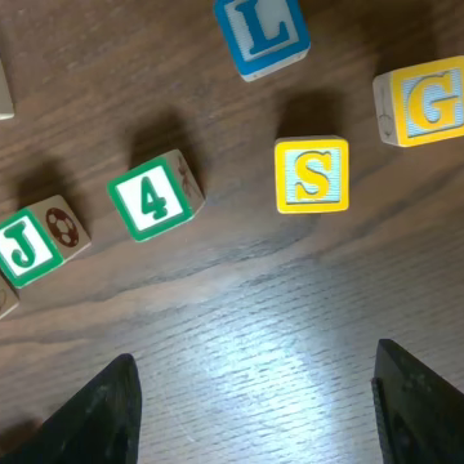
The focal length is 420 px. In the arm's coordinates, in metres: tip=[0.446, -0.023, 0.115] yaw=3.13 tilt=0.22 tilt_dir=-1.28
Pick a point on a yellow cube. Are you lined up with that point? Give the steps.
Yellow cube: at (424, 90)
Spot straight below the gripper: (261, 246)
Offset right in the picture ≈ 0.063 m
Offset up in the picture ≈ 0.073 m
Picture right, in the arm's axes = (cos(yaw), sin(yaw)) = (cos(3.13), sin(3.13)) = (-1.000, 0.012)
Picture up, in the arm's axes = (-sin(yaw), cos(yaw)) = (-0.012, -1.000)
Move = offset right × picture right + offset up × picture up = 0.063 × (-1.000, 0.012) + 0.073 × (-0.012, -1.000) = (-0.064, -0.072) m
New position = tip + move = (0.446, -0.023) + (-0.064, -0.072) = (0.382, -0.095) m
Distance to move = √((-0.064)² + (-0.072)²) = 0.096 m
Lined up (within 0.02 m)? 0.096 ≥ 0.02, so no
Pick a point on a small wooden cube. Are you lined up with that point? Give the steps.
Small wooden cube: at (159, 199)
Spot straight below the gripper: (261, 246)
Offset right in the picture ≈ -0.044 m
Offset up in the picture ≈ 0.028 m
Picture right, in the arm's axes = (cos(yaw), sin(yaw)) = (cos(3.13), sin(3.13)) = (-1.000, 0.012)
Picture up, in the arm's axes = (-sin(yaw), cos(yaw)) = (-0.012, -1.000)
Move = offset right × picture right + offset up × picture up = -0.044 × (-1.000, 0.012) + 0.028 × (-0.012, -1.000) = (0.044, -0.029) m
New position = tip + move = (0.446, -0.023) + (0.044, -0.029) = (0.490, -0.052) m
Distance to move = √(0.044² + (-0.029)²) = 0.053 m
Lined up (within 0.02 m)? 0.053 ≥ 0.02, so no
